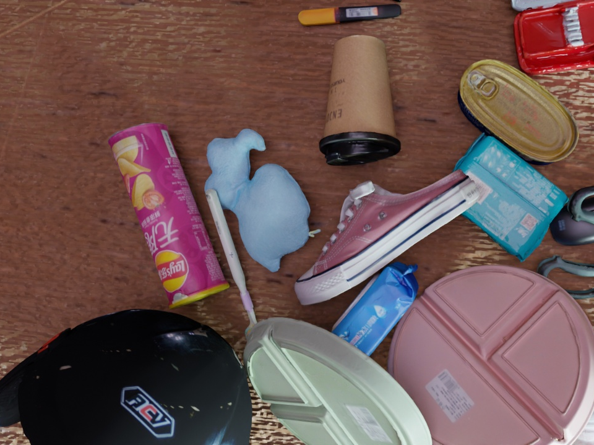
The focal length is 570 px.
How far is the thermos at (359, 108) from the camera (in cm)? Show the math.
Edges: (343, 37), (362, 163)
Actual size across the line of sight ≈ 14.6 cm
Apparent size = √((362 - 343)² + (163 - 37)²) = 127 px
Distance from the camera = focal length · actual size / apparent size = 570 · 14.6 / 127 = 65.5 cm
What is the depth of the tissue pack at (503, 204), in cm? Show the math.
Edges: (458, 159), (547, 231)
Actual size across the line of sight ≈ 13.0 cm
Apparent size = √((547 - 458)² + (231 - 159)²) = 114 px
Distance from the camera = focal length · actual size / apparent size = 570 · 13.0 / 114 = 65.0 cm
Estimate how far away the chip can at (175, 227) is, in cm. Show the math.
Edges: (135, 125), (200, 299)
Actual size across the line of sight ≈ 21.8 cm
Apparent size = √((200 - 135)² + (299 - 125)²) = 186 px
Distance from the camera = focal length · actual size / apparent size = 570 · 21.8 / 186 = 66.8 cm
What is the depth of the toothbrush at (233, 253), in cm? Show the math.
Edges: (211, 189), (251, 328)
Actual size across the line of sight ≈ 17.2 cm
Apparent size = √((251 - 211)² + (328 - 189)²) = 145 px
Distance from the camera = focal length · actual size / apparent size = 570 · 17.2 / 145 = 67.6 cm
